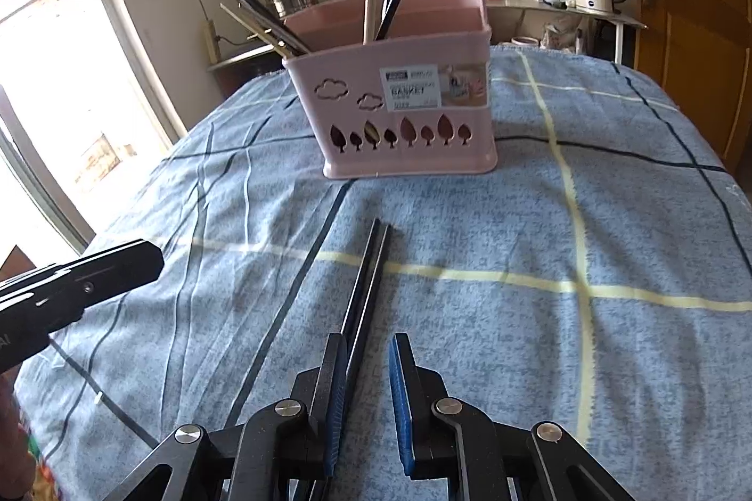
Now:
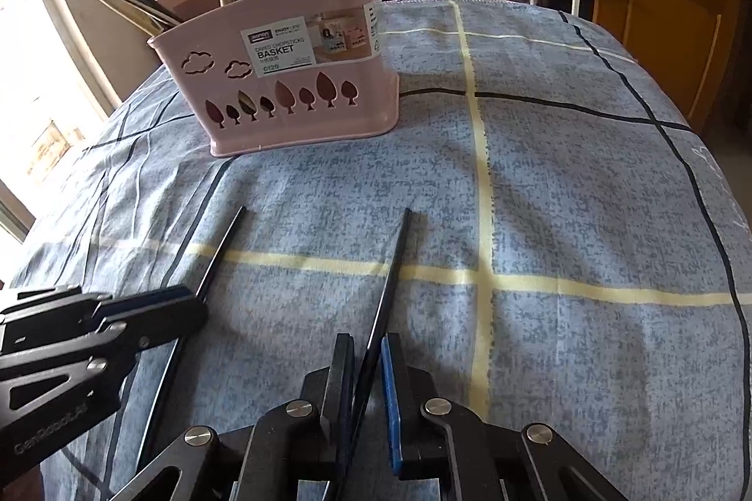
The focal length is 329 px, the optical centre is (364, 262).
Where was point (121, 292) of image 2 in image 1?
[240, 291]
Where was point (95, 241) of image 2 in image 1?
[198, 243]
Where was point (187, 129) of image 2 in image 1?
[292, 151]
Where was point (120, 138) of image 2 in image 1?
[208, 152]
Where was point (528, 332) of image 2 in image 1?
[616, 327]
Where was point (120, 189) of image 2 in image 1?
[223, 198]
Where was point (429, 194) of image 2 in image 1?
[536, 222]
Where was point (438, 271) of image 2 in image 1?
[549, 283]
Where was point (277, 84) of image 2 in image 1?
[404, 120]
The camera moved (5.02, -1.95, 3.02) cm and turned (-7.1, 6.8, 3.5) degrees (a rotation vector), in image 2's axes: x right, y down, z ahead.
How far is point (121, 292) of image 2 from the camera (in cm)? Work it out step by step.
In image 1: (240, 291)
Lens distortion: too large to triangulate
Depth ≈ 16.9 cm
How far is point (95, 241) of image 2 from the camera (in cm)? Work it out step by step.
In image 1: (198, 243)
Lens distortion: too large to triangulate
Depth ≈ 20.6 cm
